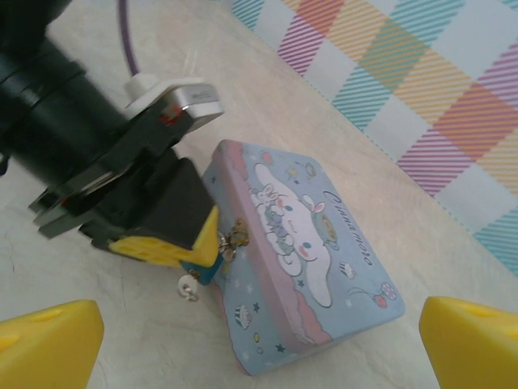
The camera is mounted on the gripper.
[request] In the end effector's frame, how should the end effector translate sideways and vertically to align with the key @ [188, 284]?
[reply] Move the gripper 4.5 centimeters to the left and 7.0 centimeters down.
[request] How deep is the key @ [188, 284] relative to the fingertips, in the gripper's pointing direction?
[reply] That'd be 9.1 centimeters.
